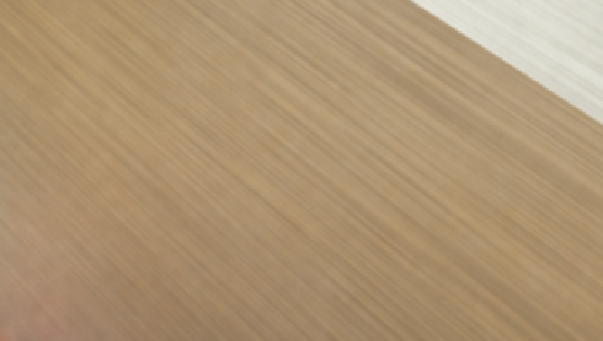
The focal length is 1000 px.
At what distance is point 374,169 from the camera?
11.01 inches

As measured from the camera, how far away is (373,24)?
0.827 ft

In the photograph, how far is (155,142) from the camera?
1.204 ft

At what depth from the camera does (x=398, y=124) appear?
263 mm

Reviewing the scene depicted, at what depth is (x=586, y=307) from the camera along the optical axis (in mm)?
246

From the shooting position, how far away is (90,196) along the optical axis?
1.437 ft

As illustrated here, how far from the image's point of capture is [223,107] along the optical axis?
0.321 meters
